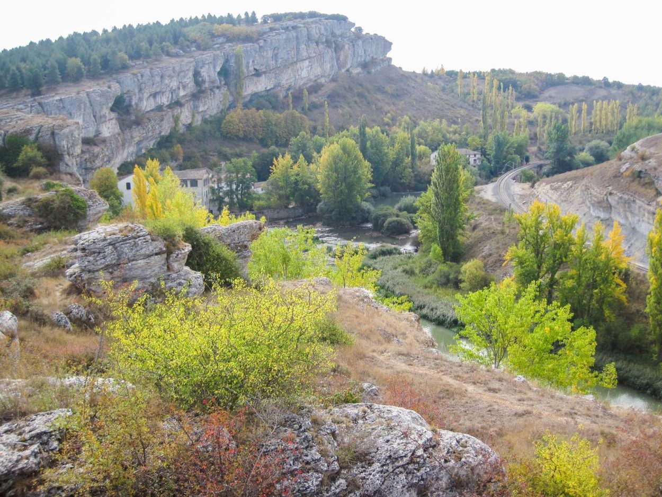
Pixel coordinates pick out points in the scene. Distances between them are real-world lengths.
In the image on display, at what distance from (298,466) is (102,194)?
131ft

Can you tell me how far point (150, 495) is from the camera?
7.30 metres

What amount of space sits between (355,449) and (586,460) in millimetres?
4063

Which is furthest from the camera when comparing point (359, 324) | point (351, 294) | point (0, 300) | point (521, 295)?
point (521, 295)

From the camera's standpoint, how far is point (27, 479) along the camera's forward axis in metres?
6.95

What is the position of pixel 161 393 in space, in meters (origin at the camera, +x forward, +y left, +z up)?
(8.99, 3.18, -2.72)

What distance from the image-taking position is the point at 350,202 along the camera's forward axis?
6775 centimetres

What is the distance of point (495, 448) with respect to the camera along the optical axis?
34.6ft

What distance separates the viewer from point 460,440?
31.4ft

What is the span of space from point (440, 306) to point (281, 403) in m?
29.3

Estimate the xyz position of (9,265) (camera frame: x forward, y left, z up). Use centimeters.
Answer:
(1683, 1126, -58)

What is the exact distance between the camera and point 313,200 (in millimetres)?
73062

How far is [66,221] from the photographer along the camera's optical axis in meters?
24.5

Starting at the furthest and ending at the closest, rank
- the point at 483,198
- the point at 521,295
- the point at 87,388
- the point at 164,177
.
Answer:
the point at 483,198 → the point at 164,177 → the point at 521,295 → the point at 87,388

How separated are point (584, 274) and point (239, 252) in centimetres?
2166

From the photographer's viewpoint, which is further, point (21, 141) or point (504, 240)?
point (504, 240)

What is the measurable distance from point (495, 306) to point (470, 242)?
24984 millimetres

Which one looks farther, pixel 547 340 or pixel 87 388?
pixel 547 340

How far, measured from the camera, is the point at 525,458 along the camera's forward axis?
377 inches

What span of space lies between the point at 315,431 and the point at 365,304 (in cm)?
1465

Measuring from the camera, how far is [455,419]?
11812mm

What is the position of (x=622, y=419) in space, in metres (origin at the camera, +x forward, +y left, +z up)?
(13.82, -8.38, -4.93)

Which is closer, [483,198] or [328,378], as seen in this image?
[328,378]
